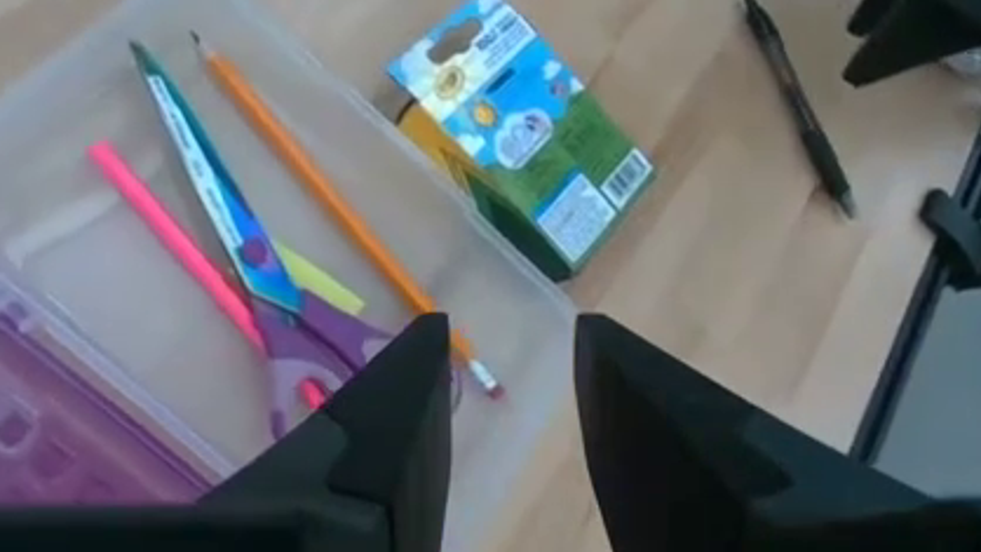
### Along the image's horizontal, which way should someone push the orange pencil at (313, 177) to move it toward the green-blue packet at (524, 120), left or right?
Right.

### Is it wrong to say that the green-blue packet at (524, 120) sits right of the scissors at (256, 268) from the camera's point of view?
No.

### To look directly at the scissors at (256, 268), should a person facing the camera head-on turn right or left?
Right.

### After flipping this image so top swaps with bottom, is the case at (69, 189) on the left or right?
Left.

